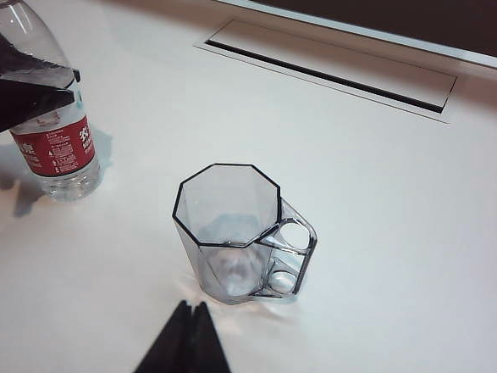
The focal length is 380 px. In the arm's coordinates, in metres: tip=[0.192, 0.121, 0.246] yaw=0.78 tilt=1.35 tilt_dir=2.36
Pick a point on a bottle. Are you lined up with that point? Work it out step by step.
Bottle: at (18, 47)
Spot straight below the gripper: below the image
Offset right in the image ≈ -0.167 m
Offset up in the image ≈ 0.242 m
Image right, in the arm's axes = (cos(yaw), sin(yaw)) = (cos(0.78), sin(0.78)) = (0.711, 0.703)
Image up, in the arm's axes = (-sin(yaw), cos(yaw)) = (-0.703, 0.711)
Move = offset right × image right + offset up × image up = -0.167 × (0.711, 0.703) + 0.242 × (-0.703, 0.711) = (-0.289, 0.055) m
New position = tip + move = (0.192, 0.121) + (-0.289, 0.055) = (-0.097, 0.176) m
Distance to move = √((-0.289)² + 0.055²) = 0.294 m
Lined up (within 0.02 m)? 0.294 ≥ 0.02, so no
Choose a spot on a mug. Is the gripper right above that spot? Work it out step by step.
Mug: at (234, 222)
Spot straight below the gripper: below the image
Offset right in the image ≈ 0.006 m
Offset up in the image ≈ 0.171 m
Image right, in the arm's axes = (cos(yaw), sin(yaw)) = (cos(0.78), sin(0.78)) = (0.711, 0.703)
Image up, in the arm's axes = (-sin(yaw), cos(yaw)) = (-0.703, 0.711)
Move = offset right × image right + offset up × image up = 0.006 × (0.711, 0.703) + 0.171 × (-0.703, 0.711) = (-0.116, 0.126) m
New position = tip + move = (0.192, 0.121) + (-0.116, 0.126) = (0.076, 0.247) m
Distance to move = √((-0.116)² + 0.126²) = 0.171 m
Lined up (within 0.02 m)? 0.171 ≥ 0.02, so no
